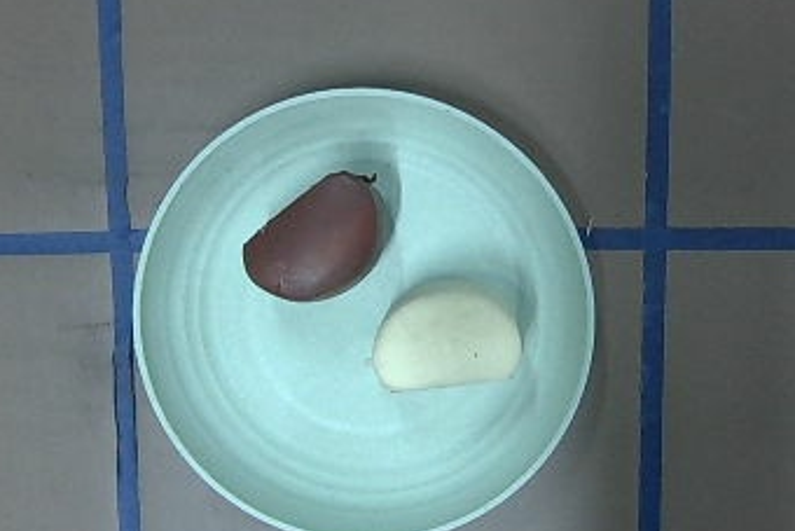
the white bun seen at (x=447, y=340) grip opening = 5.9 cm.
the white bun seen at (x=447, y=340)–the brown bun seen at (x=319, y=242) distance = 6.7 cm.
